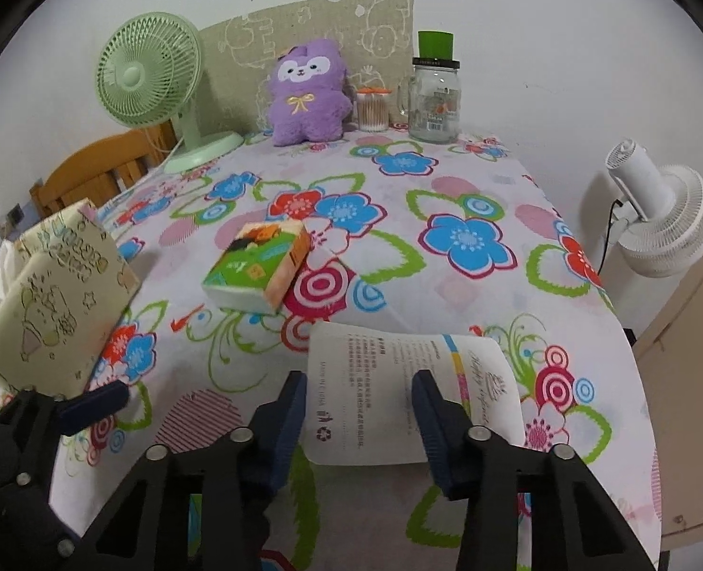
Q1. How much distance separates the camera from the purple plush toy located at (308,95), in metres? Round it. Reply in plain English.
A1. I'd estimate 0.39 m.

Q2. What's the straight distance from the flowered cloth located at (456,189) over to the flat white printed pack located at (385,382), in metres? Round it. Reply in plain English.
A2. Best guess: 0.24 m.

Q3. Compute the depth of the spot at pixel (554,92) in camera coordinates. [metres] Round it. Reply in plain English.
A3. I'd say 0.38 m.

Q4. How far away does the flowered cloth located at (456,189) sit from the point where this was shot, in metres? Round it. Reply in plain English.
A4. The flowered cloth located at (456,189) sits about 0.29 m away.

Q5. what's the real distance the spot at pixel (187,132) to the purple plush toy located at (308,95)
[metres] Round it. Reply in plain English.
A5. About 0.25 m apart.

